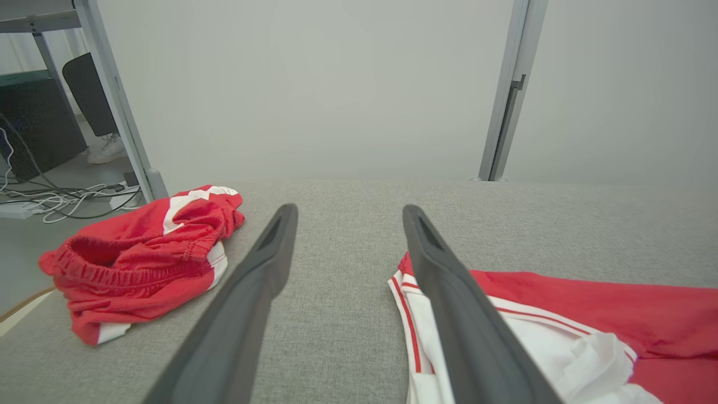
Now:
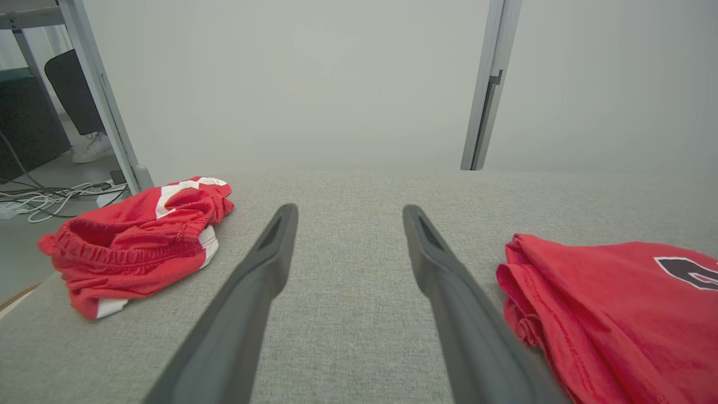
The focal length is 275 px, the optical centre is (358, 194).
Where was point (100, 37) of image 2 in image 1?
[115, 41]
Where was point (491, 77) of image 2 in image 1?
[513, 82]
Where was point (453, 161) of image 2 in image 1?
[471, 170]
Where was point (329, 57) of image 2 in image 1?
[344, 61]
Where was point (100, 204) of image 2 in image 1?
[113, 206]
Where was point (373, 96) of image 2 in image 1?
[389, 101]
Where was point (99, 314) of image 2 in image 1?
[100, 339]
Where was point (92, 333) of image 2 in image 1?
[93, 360]
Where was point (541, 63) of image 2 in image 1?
[566, 68]
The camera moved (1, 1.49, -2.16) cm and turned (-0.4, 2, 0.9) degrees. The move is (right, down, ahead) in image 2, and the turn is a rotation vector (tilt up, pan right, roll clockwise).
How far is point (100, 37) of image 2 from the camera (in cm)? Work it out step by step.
In image 1: (115, 41)
Lens distortion: too large to triangulate
Estimated depth ≈ 67.1 cm
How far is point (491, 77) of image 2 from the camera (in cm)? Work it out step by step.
In image 1: (513, 82)
Lens distortion: small
Corrected for the turn = (513, 82) rotated by (0.4, -2, -0.9) degrees = (499, 80)
Disparity in x = 499 − 491 = 8 px, too small to triangulate
Estimated depth ≈ 68.2 cm
